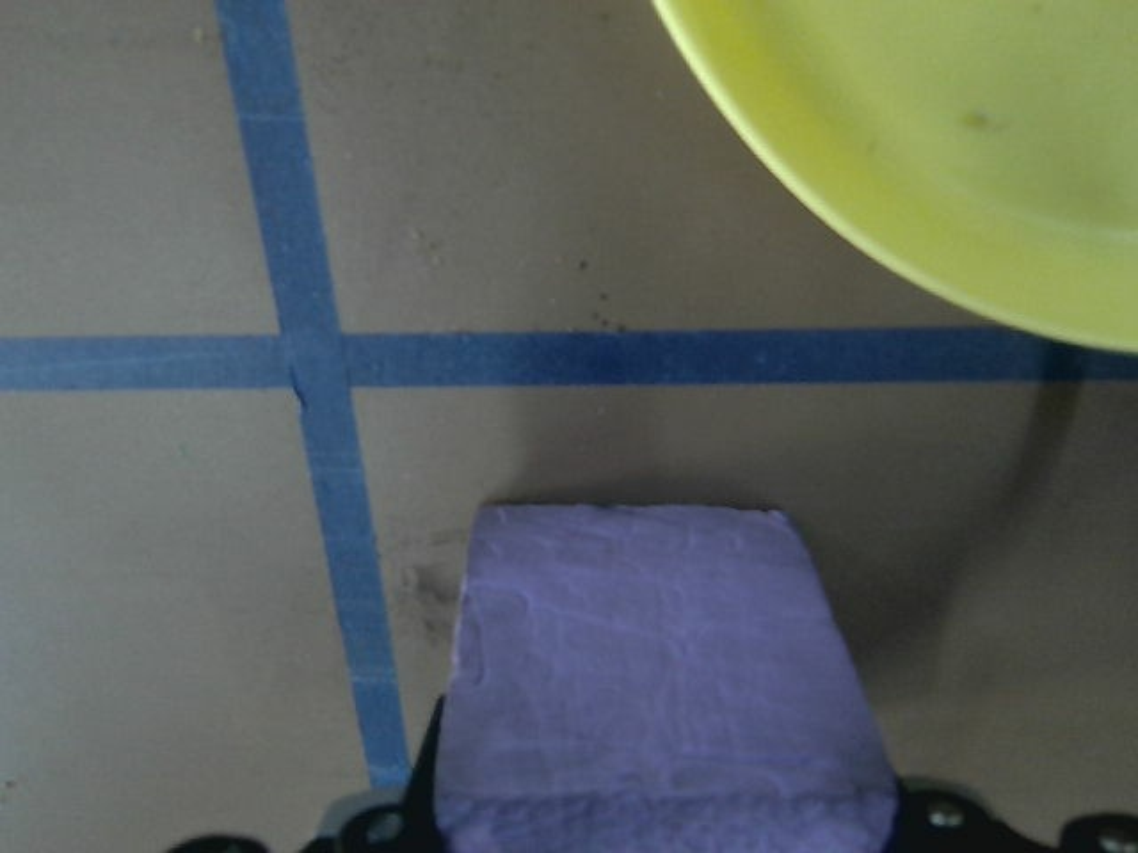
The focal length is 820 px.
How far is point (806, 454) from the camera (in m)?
0.149
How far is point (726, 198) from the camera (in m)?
0.127
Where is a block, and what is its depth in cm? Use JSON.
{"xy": [648, 685], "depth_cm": 11.2}
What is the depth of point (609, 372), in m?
0.142
